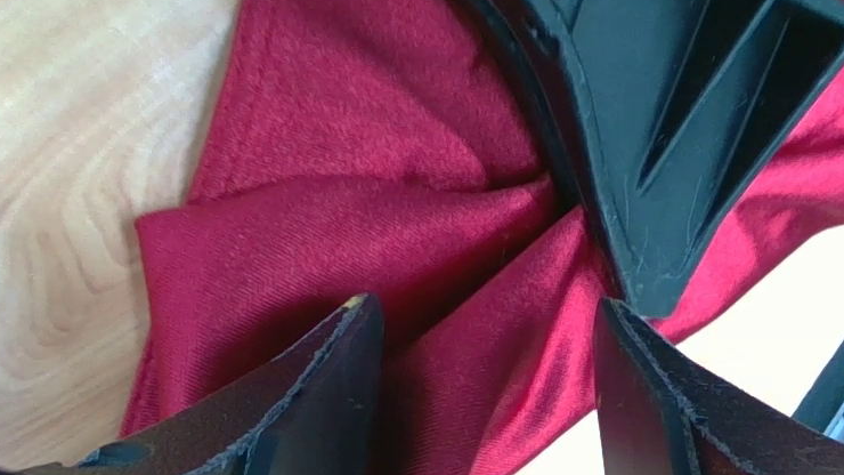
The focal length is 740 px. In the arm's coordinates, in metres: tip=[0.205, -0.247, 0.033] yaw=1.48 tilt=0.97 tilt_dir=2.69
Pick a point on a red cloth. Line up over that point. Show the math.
Red cloth: pixel (371, 190)
Where the gripper would land: (451, 313)
Gap right in the image: about -0.017 m
Gap up in the image: about 0.028 m
Image right, in the arm's axes = (cos(yaw), sin(yaw)) = (cos(1.48), sin(1.48)) = (0.091, 0.996)
Image up, in the arm's axes = (-sin(yaw), cos(yaw)) = (-0.996, 0.091)
Move = gap right * image right + gap up * image up = -0.017 * (0.091, 0.996) + 0.028 * (-0.996, 0.091) = (-0.029, -0.014) m
Target = tip + move = (0.205, -0.247) + (-0.029, -0.014) = (0.176, -0.261) m
Distance to move = sqrt((-0.029)^2 + (-0.014)^2) = 0.032 m
Lined up already (within 0.02 m)? 0.032 >= 0.02, so no
